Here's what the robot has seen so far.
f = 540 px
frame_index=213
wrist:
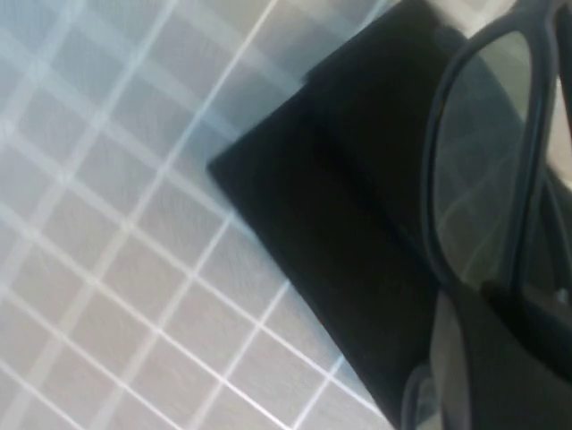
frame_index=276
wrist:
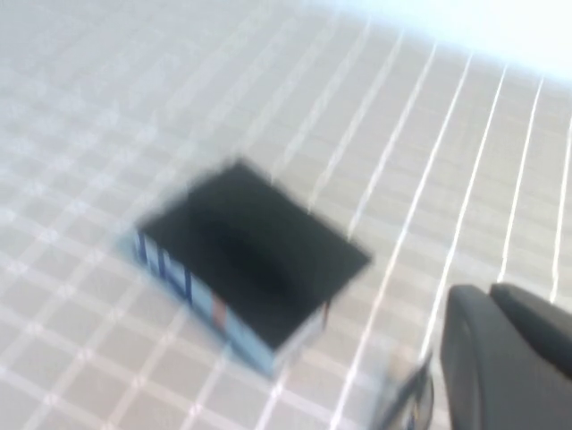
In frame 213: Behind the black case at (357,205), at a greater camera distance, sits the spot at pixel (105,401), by 7 centimetres.
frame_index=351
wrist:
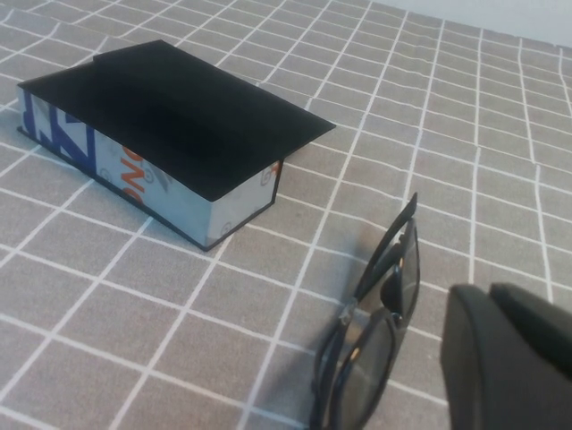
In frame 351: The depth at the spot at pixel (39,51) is 50 centimetres.
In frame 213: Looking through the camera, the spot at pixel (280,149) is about 27 centimetres away.
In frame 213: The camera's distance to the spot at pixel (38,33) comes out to 34 centimetres.
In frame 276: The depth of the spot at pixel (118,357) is 44 centimetres.
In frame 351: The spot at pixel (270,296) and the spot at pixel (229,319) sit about 3 centimetres from each other.
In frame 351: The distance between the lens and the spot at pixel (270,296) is 32 centimetres.
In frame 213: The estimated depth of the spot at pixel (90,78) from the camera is 33 centimetres.
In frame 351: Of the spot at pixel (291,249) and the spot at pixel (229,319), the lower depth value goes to the spot at pixel (229,319).
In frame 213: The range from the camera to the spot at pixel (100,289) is 34 centimetres.
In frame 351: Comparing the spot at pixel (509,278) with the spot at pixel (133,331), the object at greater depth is the spot at pixel (509,278).
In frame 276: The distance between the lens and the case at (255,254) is 46 centimetres.
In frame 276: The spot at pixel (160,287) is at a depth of 49 centimetres.
